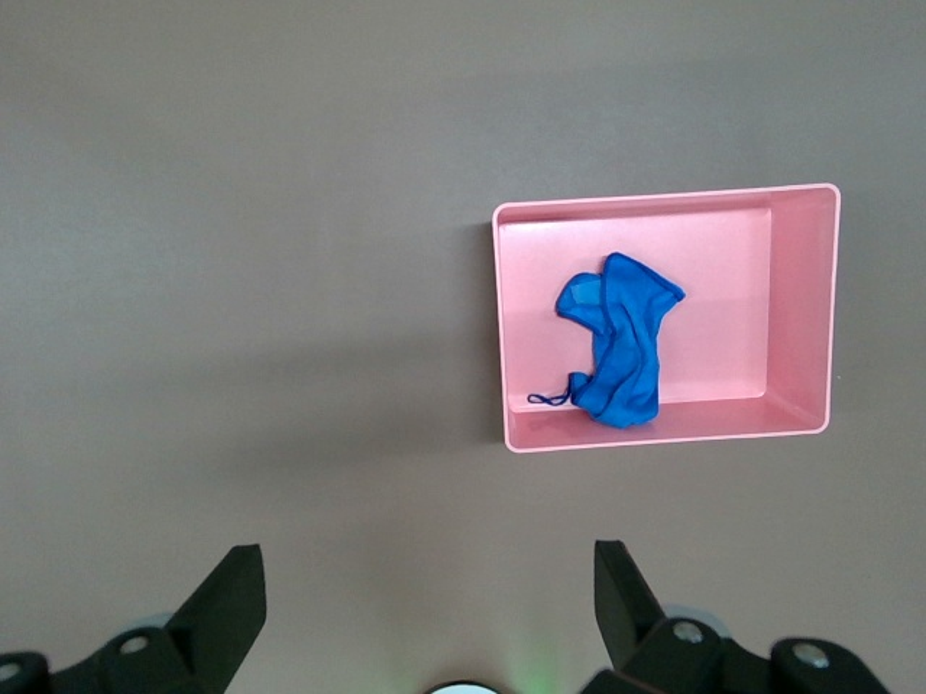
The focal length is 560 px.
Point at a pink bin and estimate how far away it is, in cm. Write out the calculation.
Position in the image: (750, 253)
Opposite edges: (500, 328), (832, 308)
Span in the image = √((832 − 500)² + (328 − 308)²) = 333 px
Physical span ≈ 32.8 cm
Depth = focal length × physical span ÷ span in the image = 560 × 32.8 ÷ 333 = 55.2 cm
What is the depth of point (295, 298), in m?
0.627
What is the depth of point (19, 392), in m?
0.651
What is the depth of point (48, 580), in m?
0.695
